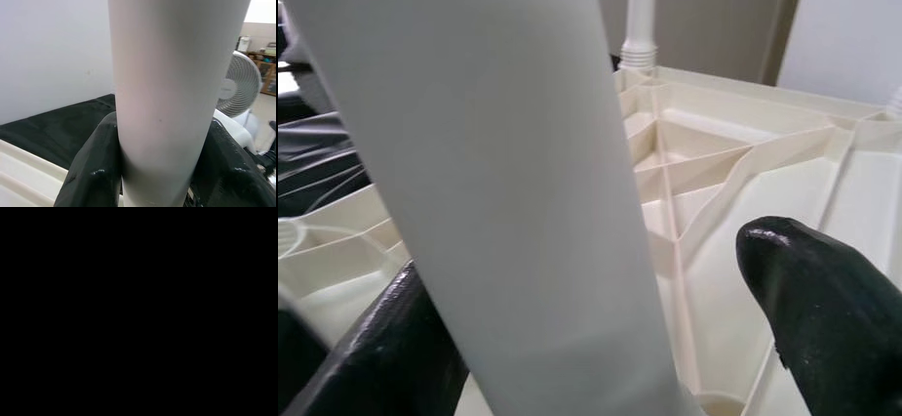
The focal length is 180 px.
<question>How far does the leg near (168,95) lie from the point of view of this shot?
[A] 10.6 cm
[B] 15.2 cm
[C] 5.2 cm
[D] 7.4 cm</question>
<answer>C</answer>
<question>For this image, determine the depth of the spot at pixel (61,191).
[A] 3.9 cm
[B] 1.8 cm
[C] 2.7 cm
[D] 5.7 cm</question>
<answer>D</answer>
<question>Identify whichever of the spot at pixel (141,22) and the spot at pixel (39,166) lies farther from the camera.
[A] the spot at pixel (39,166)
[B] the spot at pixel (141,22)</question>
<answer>A</answer>
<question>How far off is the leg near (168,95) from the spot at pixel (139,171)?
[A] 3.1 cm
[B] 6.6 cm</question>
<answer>A</answer>
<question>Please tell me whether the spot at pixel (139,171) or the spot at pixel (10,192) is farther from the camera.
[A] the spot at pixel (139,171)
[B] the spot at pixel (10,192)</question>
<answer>B</answer>
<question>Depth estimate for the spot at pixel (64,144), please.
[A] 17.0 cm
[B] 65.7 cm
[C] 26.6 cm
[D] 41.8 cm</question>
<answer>D</answer>
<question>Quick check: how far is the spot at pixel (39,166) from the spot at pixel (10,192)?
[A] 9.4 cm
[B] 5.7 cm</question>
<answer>B</answer>
